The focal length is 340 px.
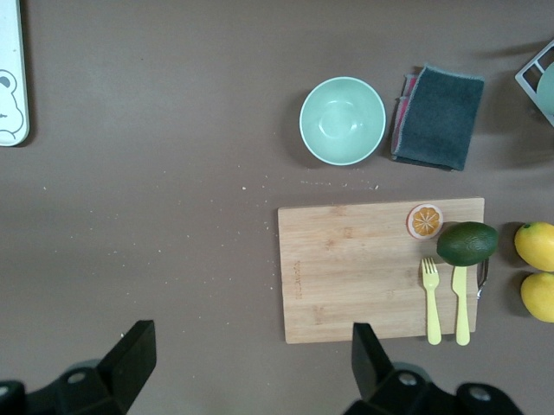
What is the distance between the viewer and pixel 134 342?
12.9 centimetres

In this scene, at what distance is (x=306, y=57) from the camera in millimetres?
497

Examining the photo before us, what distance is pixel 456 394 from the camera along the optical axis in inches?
3.90

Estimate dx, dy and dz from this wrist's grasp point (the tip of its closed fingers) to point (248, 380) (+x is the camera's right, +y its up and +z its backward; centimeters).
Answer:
(-4.4, -25.1, -43.7)

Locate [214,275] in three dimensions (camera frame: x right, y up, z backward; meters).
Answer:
(-0.109, -0.112, -0.563)

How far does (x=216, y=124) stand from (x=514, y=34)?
1.516 feet

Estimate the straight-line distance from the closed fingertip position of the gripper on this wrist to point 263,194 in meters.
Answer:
0.382

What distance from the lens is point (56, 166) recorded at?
52.9 centimetres

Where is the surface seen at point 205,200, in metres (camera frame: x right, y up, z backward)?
(-0.118, 0.014, -0.538)

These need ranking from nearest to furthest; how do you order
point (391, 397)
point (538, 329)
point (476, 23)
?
point (391, 397), point (476, 23), point (538, 329)

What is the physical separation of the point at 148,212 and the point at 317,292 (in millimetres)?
306

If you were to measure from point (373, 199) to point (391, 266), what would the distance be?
0.115m

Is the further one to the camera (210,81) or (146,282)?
(146,282)

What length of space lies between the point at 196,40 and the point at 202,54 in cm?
2.3

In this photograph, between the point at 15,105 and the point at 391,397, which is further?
the point at 15,105

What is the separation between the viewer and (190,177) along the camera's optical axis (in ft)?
1.744

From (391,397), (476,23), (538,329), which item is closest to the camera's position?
(391,397)

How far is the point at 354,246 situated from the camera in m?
0.538

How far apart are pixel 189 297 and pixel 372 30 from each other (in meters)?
0.514

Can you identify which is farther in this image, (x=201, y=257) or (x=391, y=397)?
(x=201, y=257)

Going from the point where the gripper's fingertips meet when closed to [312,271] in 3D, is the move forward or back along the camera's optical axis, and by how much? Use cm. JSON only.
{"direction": "forward", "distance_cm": 38.3}

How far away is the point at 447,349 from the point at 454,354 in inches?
0.66

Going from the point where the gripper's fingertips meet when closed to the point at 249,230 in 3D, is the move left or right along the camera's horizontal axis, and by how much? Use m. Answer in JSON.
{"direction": "left", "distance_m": 0.037}

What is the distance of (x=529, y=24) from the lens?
488 mm

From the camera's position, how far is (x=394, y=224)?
0.531 metres

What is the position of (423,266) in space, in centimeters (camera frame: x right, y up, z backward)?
(23.4, -9.4, -53.9)

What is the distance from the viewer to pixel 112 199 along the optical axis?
0.539 meters
